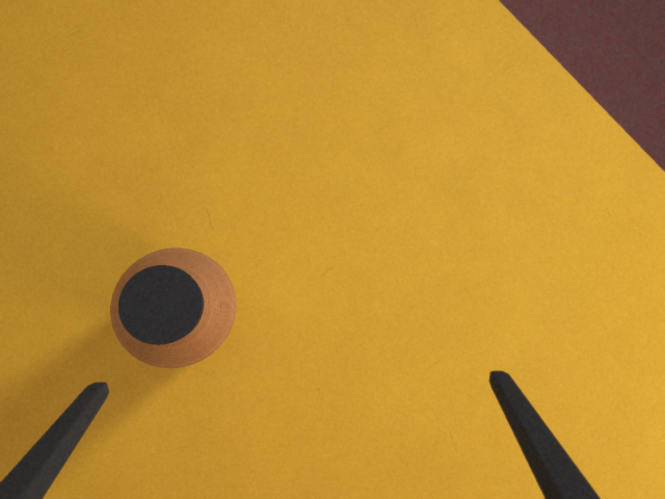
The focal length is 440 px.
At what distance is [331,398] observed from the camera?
33.2cm

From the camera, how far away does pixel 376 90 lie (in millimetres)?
379

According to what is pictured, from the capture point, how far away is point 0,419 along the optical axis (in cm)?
28.2

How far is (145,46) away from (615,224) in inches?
17.38

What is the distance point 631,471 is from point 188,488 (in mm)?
370

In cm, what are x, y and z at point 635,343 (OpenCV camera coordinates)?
(27.9, 8.7, 40.4)

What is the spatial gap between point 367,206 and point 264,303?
11.4 cm

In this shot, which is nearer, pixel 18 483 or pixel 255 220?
pixel 18 483

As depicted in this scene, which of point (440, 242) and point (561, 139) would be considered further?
point (561, 139)

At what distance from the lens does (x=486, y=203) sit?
1.275 ft

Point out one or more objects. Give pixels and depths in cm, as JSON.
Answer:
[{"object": "bottle", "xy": [173, 308], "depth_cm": 16.7}]

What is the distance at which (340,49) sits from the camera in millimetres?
377

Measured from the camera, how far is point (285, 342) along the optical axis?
33.0cm

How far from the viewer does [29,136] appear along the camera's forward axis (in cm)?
31.0

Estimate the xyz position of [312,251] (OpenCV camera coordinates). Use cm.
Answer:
(-1.6, 0.1, 34.5)

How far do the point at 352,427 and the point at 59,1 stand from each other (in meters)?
0.388

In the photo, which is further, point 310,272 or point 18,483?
point 310,272

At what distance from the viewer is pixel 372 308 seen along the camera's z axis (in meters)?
0.350
